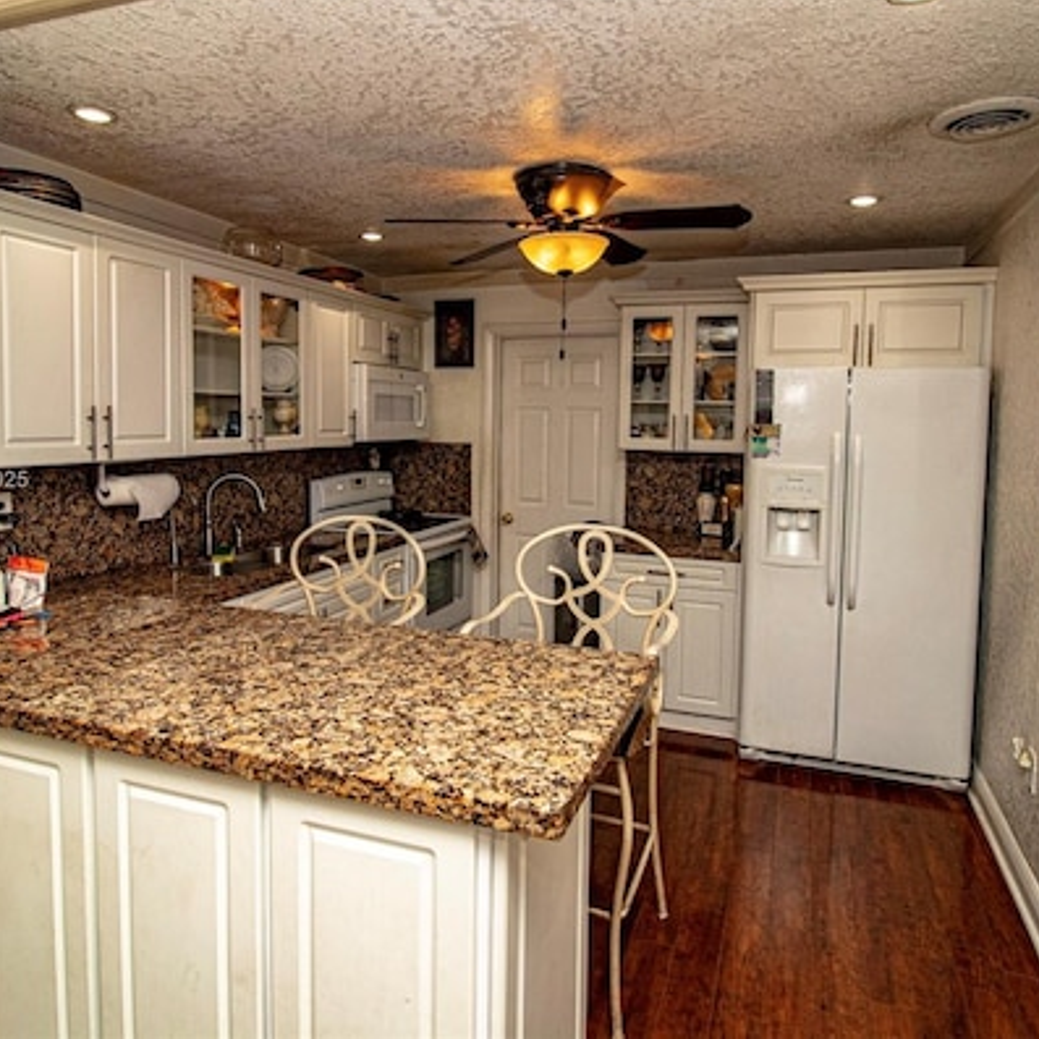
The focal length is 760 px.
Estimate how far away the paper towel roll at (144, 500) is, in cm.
286.3
